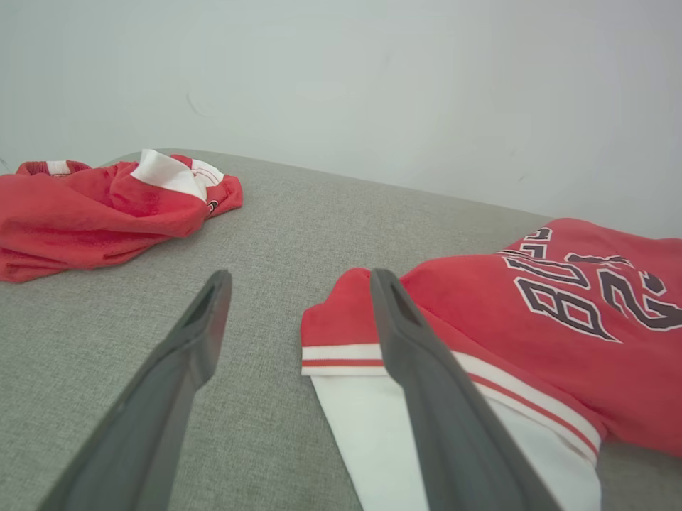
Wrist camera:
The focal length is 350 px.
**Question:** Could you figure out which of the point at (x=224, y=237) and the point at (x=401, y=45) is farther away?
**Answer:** The point at (x=401, y=45).

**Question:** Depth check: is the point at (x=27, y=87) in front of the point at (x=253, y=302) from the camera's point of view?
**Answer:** No.

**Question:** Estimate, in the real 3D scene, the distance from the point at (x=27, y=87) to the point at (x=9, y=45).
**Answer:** Roughly 7.3 centimetres.

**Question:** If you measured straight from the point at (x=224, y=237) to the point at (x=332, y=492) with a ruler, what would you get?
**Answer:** Roughly 20.5 centimetres.

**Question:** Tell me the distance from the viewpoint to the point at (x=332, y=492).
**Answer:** Roughly 15.3 centimetres.

